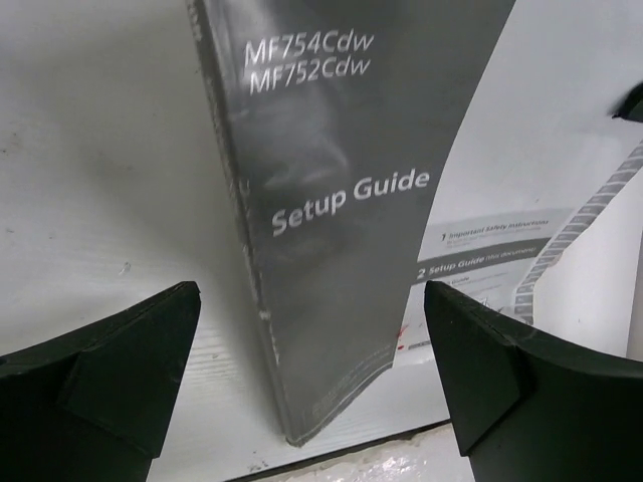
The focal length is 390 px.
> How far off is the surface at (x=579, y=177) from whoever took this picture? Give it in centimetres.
17.5
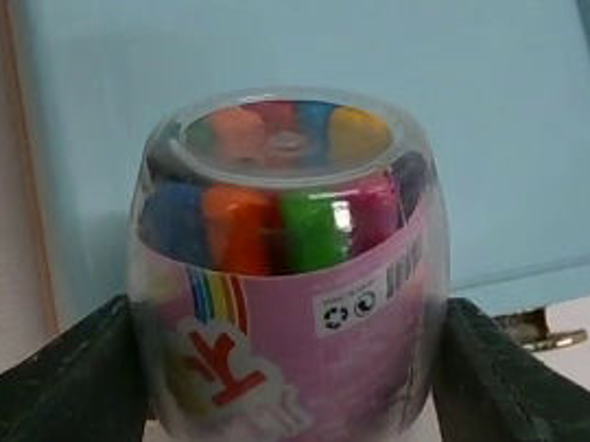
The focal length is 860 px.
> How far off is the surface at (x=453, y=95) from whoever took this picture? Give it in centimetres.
21.7
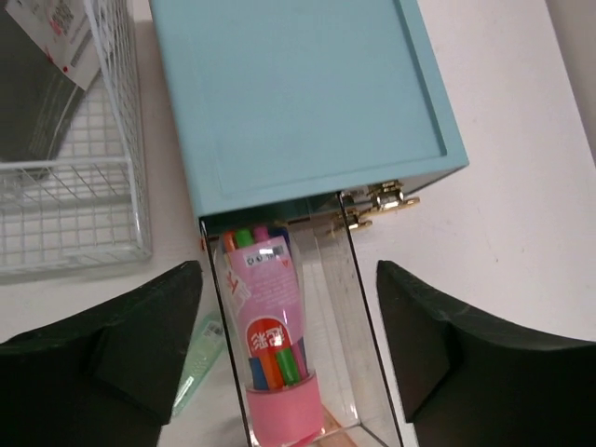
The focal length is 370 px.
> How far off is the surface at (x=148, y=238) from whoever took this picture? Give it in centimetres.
29.8
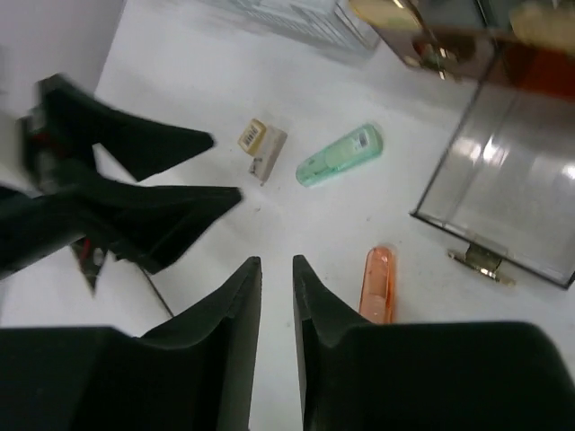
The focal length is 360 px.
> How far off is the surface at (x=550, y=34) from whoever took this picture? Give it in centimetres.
13.1
